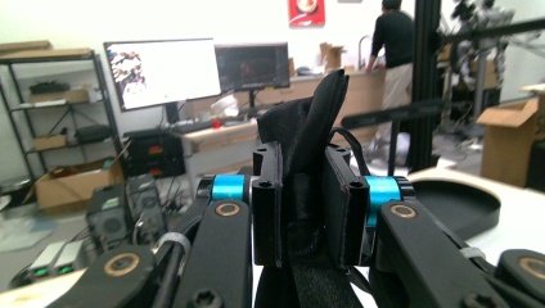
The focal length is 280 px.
Does the point at x=307, y=148 lie beyond 0.15m of the camera? Reply YES or NO.
NO

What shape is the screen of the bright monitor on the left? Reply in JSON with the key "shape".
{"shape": "rectangle"}

For this image, determine the depth of the spot at x=486, y=116. A rough figure will do.
1.9m

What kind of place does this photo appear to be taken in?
It looks like an indoor lab or workshop with shelves, desks and equipment.

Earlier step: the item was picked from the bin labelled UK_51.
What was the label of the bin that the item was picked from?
UK_51

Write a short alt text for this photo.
A robot gripper pinches a piece of soft black material in a cluttered workspace.

closest to cam between the spot at x=22, y=220 and the spot at x=351, y=19?
The spot at x=22, y=220

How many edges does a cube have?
12 edges

